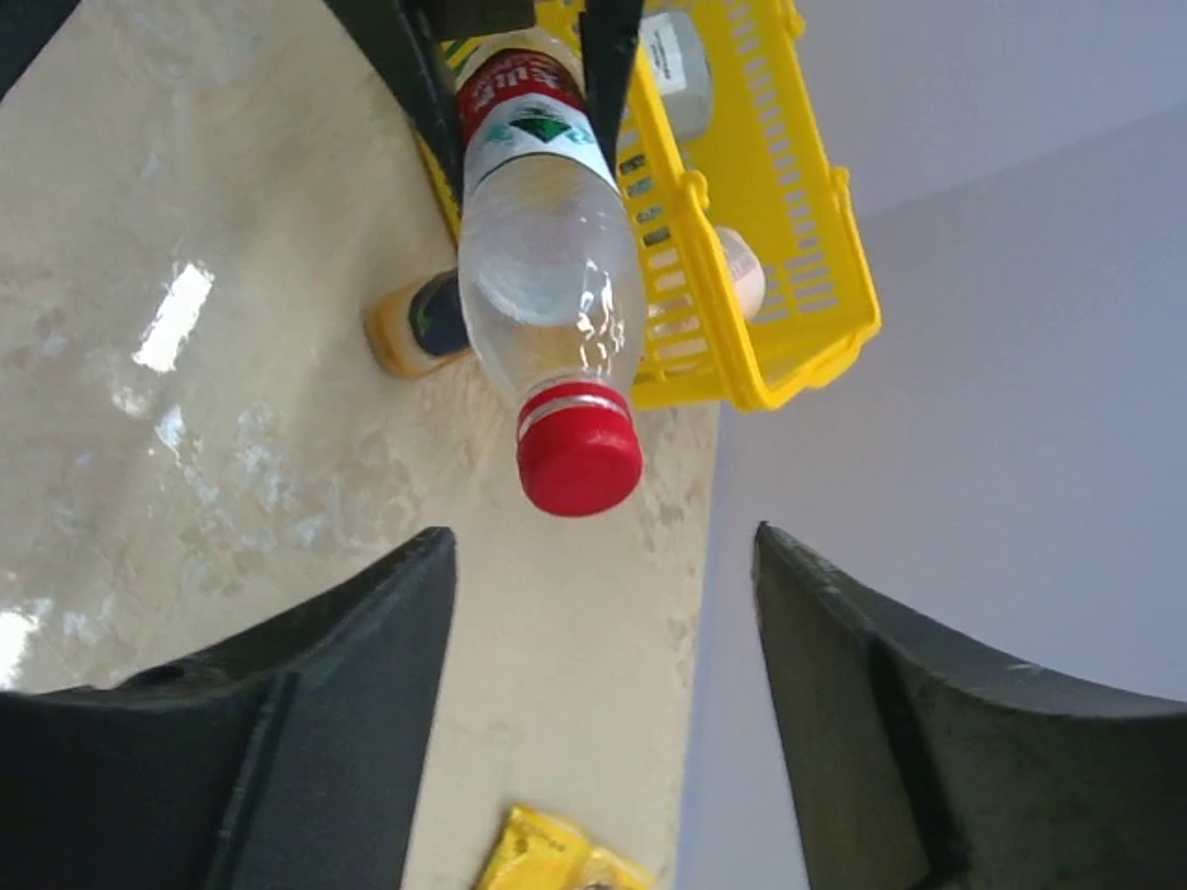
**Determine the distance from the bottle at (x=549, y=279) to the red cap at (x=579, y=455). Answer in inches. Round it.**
Straight line: 2 in.

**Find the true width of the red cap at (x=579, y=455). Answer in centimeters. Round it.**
roughly 3 cm

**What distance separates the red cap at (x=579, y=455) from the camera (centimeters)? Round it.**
The camera is 18 cm from the red cap at (x=579, y=455).

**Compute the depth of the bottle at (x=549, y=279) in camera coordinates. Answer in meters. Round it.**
Estimated at 0.21 m.

